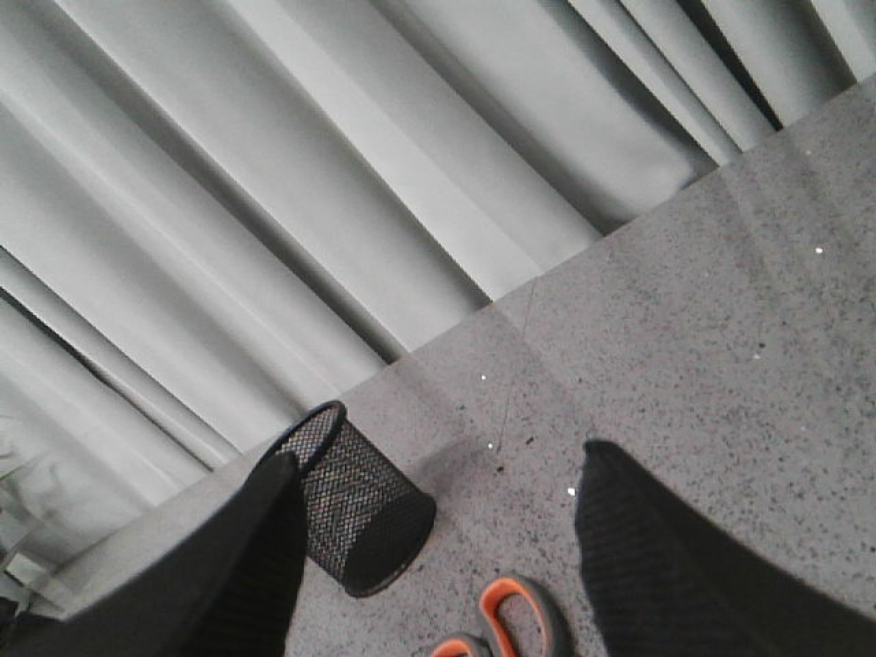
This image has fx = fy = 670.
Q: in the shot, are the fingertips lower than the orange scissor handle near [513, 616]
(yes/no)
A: No.
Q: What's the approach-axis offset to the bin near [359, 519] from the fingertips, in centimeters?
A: About 23.8cm, forward only.
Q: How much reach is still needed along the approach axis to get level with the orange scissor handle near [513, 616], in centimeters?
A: Still 15.6cm.
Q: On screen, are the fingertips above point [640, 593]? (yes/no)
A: Yes.
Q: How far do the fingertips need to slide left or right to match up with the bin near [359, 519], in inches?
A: Roughly 1.9in left for the bin near [359, 519].
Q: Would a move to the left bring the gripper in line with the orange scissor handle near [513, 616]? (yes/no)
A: no
